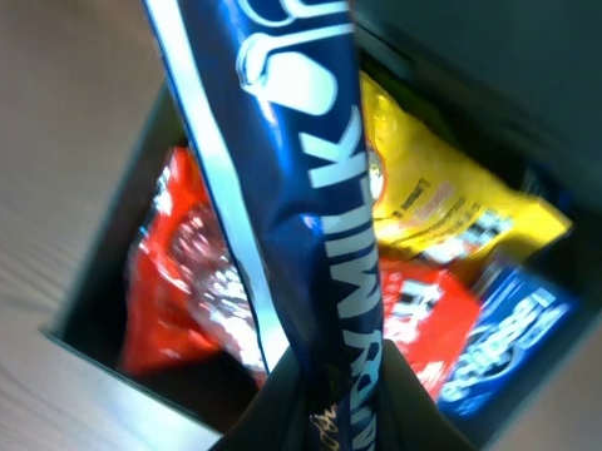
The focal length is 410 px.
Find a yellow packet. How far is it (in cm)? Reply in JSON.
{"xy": [448, 212], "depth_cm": 16.3}
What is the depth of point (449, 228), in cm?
16.8
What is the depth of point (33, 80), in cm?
23.6
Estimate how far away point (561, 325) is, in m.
0.175
